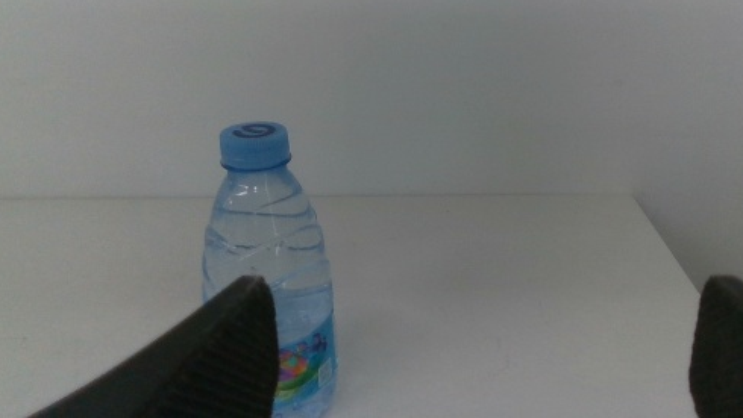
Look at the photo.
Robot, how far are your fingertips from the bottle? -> 22.3 centimeters
